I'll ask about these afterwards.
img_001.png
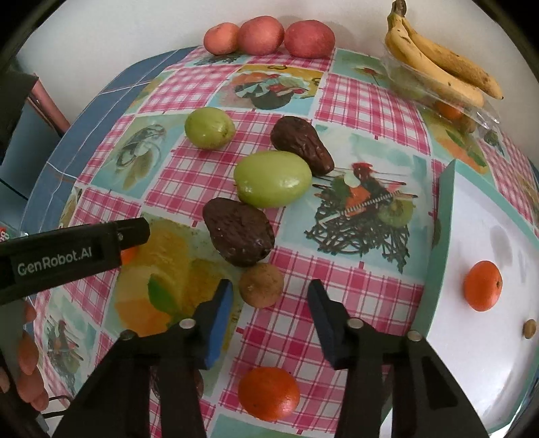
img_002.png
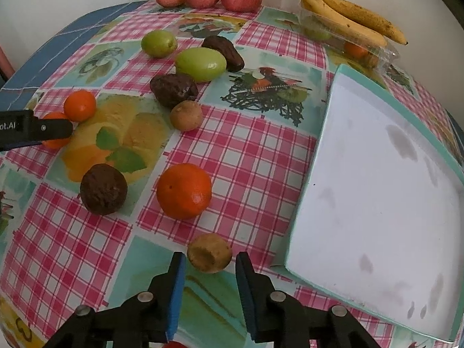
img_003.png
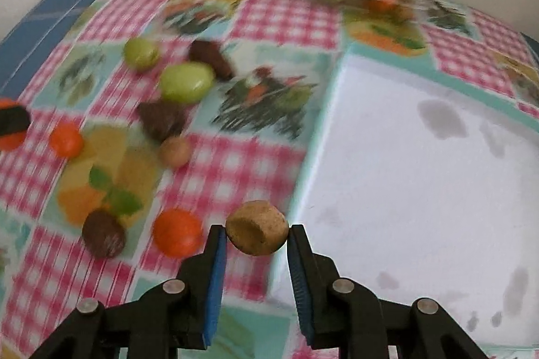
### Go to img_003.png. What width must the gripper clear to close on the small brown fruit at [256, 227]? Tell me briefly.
2.4 cm, roughly.

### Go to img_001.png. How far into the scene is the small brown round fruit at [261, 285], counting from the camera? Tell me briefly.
Maybe 11.0 cm.

